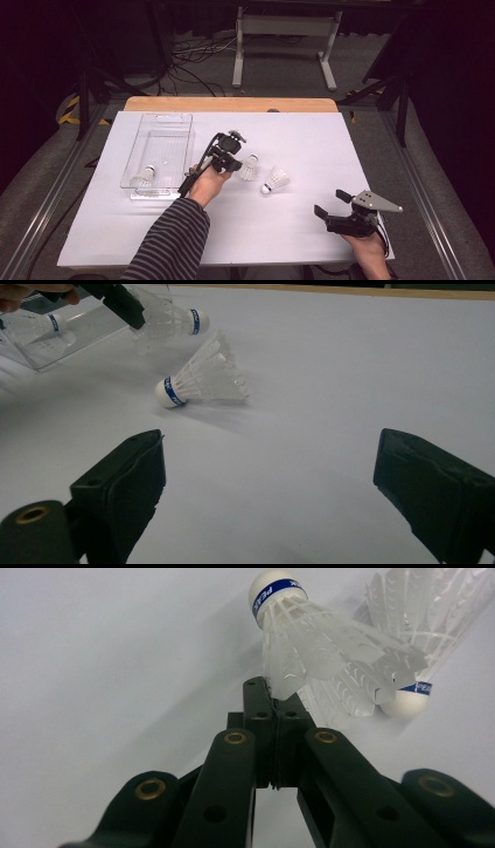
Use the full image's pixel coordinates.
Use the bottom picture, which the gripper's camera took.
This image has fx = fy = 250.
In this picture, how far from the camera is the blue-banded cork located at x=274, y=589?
4.5 in
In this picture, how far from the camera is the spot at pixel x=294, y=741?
3.4 in
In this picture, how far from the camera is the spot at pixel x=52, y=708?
5.8 in
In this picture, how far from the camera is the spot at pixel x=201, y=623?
6.4 in
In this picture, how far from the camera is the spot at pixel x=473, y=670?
6.9 in
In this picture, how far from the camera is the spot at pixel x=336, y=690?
4.4 in
